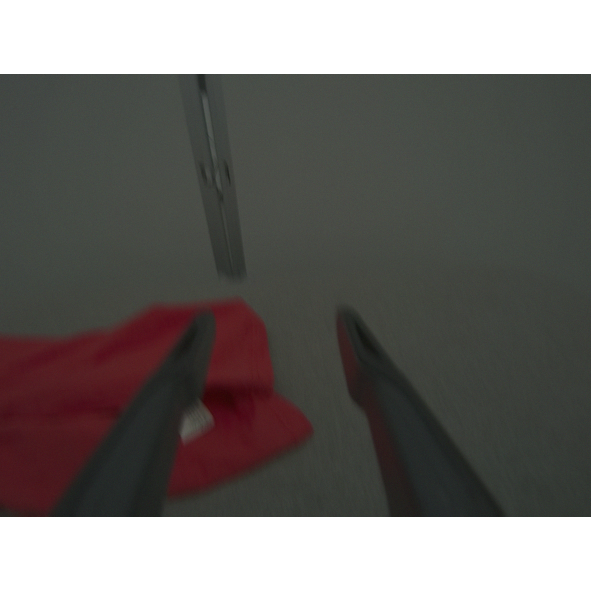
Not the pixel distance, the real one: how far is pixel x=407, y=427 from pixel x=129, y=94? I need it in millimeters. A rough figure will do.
744

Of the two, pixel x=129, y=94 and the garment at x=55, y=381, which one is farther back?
pixel x=129, y=94

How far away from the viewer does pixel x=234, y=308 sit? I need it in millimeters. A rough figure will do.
305

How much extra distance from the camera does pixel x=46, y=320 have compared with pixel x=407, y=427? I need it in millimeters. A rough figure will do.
295

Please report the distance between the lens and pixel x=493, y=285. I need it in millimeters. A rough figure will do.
410

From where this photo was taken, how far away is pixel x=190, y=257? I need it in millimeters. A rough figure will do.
730

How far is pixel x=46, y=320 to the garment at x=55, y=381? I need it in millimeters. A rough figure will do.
200

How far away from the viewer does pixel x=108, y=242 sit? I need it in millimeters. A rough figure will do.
705

